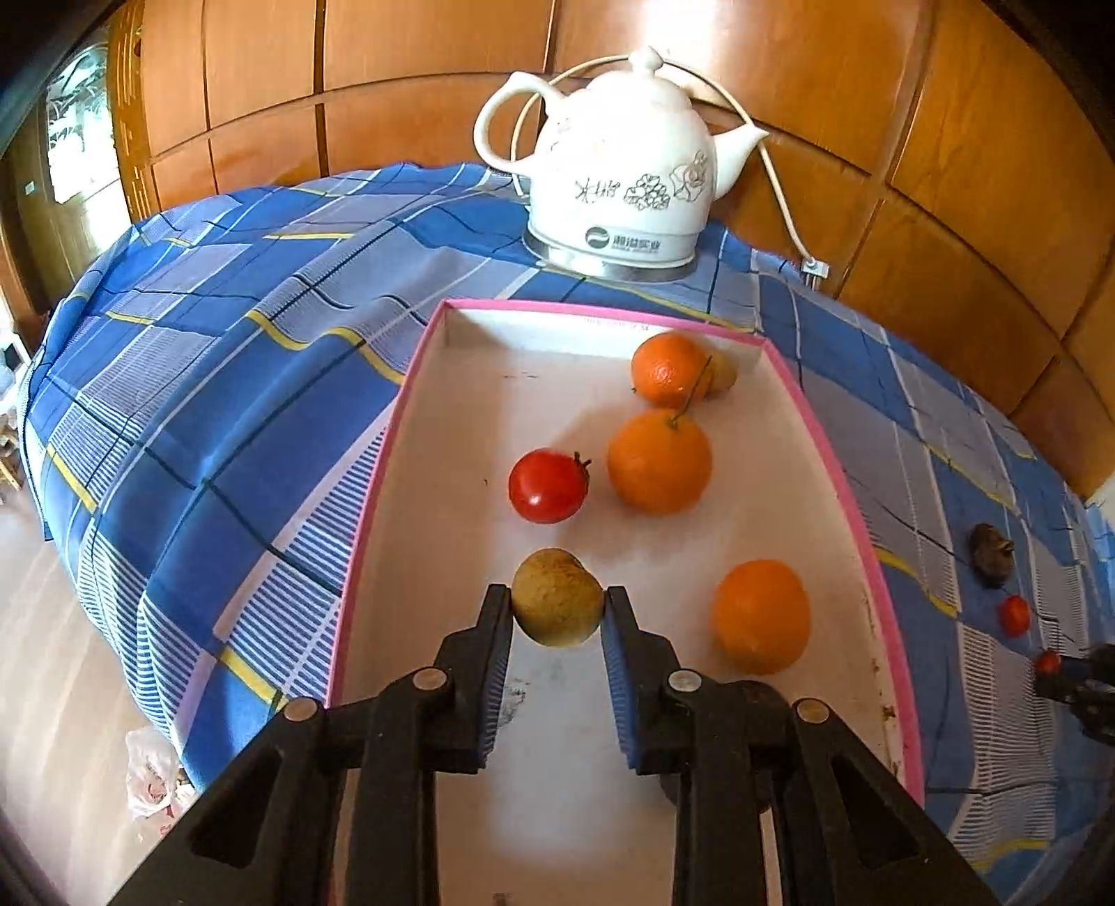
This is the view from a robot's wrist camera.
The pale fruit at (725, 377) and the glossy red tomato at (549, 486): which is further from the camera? The pale fruit
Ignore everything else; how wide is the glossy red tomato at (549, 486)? 1 inch
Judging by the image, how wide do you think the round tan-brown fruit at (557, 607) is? 1 inch
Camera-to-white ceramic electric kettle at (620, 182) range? 9 inches
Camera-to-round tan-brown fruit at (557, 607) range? 4 inches
